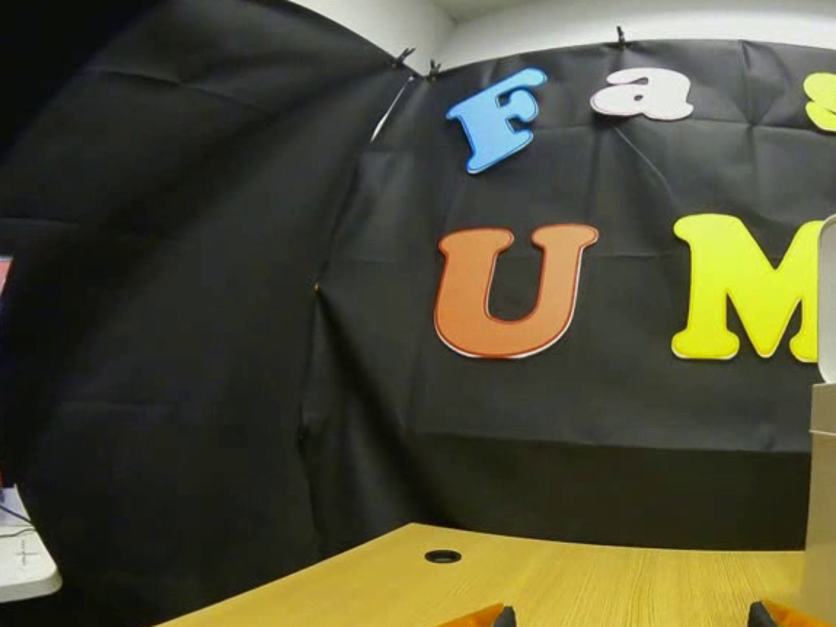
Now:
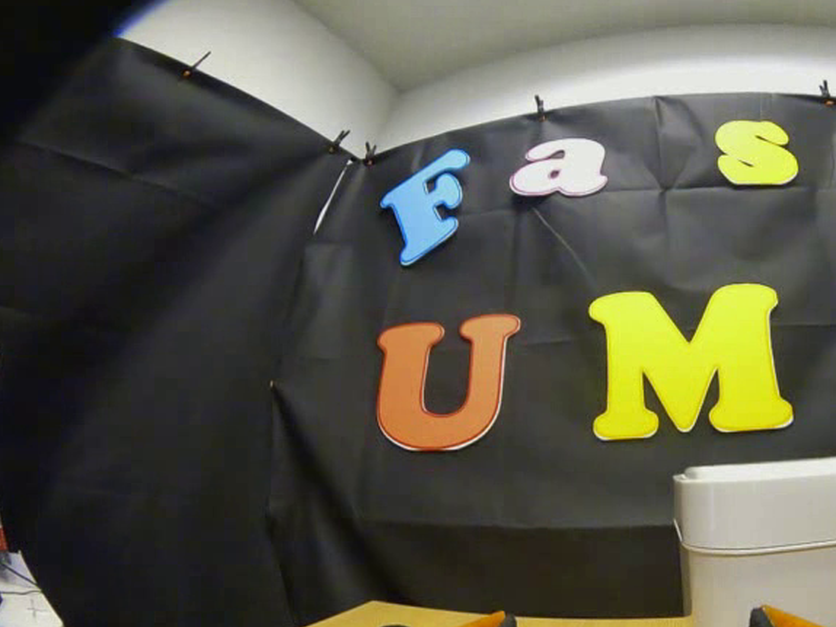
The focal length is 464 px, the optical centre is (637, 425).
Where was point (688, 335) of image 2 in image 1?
[774, 262]
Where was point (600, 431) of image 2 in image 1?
[679, 348]
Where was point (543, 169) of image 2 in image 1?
[626, 92]
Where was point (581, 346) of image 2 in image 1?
[662, 263]
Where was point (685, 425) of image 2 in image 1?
[765, 351]
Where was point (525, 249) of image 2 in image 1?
[605, 165]
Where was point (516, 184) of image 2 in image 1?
[597, 103]
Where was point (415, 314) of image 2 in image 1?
[482, 221]
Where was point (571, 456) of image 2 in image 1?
[646, 372]
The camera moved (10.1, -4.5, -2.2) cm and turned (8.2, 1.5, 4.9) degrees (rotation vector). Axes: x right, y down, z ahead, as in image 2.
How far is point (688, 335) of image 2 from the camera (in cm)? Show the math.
Match in image 1: (774, 262)
Lens distortion: too large to triangulate
Depth by eye ≈ 79.6 cm
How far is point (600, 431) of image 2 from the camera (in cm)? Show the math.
Match in image 1: (679, 348)
Lens distortion: too large to triangulate
Depth by eye ≈ 76.4 cm
